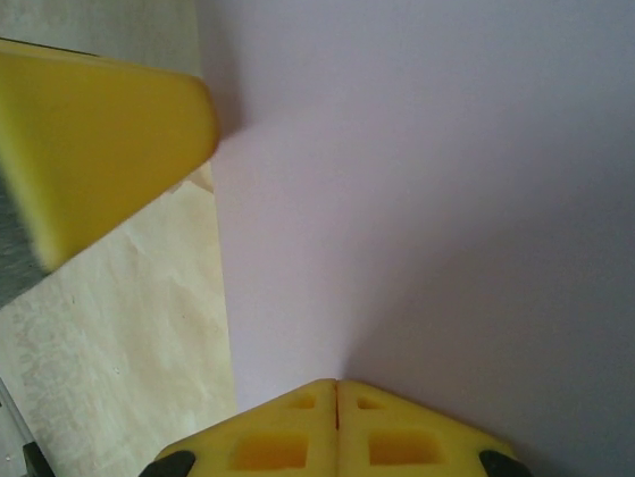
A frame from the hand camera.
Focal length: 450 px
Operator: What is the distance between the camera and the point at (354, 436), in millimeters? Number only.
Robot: 68
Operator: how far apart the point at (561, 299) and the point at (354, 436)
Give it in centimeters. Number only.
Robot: 3.6
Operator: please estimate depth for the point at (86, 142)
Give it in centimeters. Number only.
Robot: 7.2
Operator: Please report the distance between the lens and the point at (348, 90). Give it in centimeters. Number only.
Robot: 8.0
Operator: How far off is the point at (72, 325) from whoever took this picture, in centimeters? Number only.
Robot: 25.4
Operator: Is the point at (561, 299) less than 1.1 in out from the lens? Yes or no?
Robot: No
